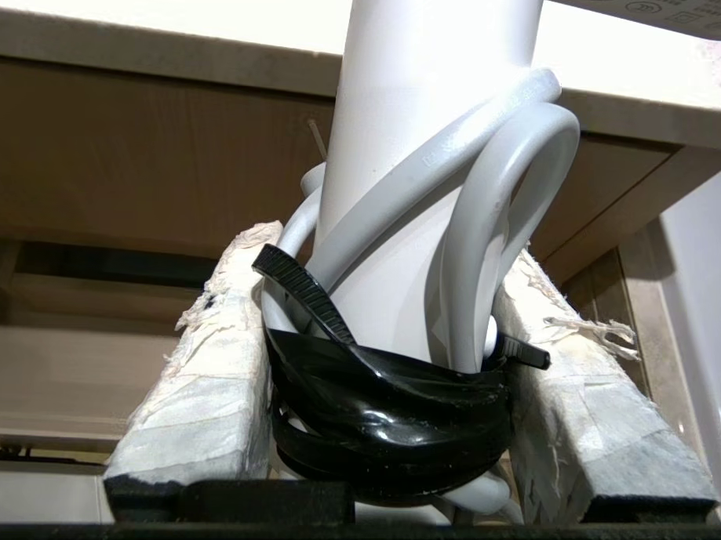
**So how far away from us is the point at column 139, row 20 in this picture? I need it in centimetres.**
approximately 29.8 centimetres

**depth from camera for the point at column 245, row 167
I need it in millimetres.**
approximately 464 millimetres

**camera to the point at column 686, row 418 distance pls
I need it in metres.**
approximately 0.571 metres

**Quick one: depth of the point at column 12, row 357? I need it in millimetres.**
approximately 722 millimetres

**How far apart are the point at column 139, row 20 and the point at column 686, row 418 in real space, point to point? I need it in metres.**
approximately 0.646 metres

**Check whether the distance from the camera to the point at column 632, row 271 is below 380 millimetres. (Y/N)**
N

